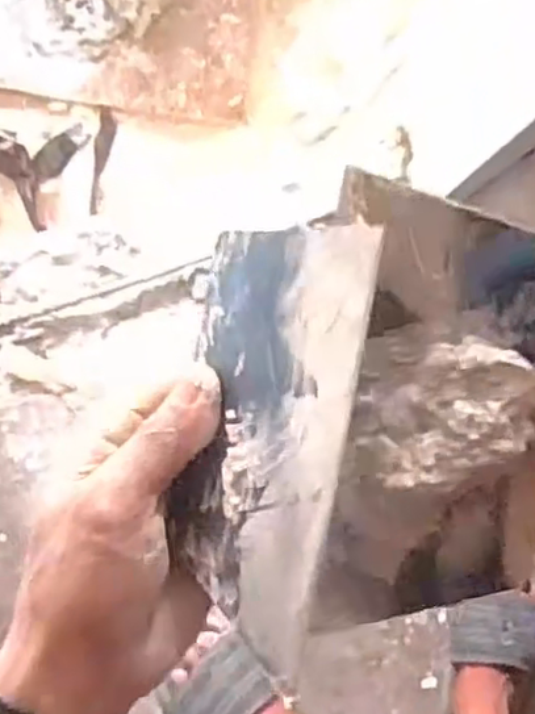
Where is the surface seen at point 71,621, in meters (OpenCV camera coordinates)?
(-0.068, 0.091, 0.292)

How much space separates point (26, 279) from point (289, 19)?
0.55 m

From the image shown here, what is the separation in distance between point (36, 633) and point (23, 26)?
115.4cm

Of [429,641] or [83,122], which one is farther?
[83,122]

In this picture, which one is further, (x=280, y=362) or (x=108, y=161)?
(x=108, y=161)

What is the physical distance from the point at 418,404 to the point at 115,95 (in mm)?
1130

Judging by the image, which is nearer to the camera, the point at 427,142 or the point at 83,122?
the point at 427,142

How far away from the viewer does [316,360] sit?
25.8 cm

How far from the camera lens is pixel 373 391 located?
0.895 ft

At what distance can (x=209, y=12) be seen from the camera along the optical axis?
1.25m

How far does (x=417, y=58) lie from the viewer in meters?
1.23

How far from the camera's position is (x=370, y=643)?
986 mm

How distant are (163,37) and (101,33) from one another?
0.09 m

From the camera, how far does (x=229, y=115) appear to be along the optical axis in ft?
4.08

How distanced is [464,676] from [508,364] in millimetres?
763

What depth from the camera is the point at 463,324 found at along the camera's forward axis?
27.8 centimetres

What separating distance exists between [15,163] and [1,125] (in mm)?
56

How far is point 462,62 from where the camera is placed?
1191 millimetres

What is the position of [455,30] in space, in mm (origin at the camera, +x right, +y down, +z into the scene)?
(257, -444, 1180)

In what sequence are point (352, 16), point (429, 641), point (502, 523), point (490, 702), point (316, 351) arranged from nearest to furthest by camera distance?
point (316, 351), point (502, 523), point (490, 702), point (429, 641), point (352, 16)

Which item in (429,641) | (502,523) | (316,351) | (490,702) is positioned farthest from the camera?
(429,641)

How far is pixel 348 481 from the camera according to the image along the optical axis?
0.891 feet

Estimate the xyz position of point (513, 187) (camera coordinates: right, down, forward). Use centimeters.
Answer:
(18.4, -12.7, 63.8)
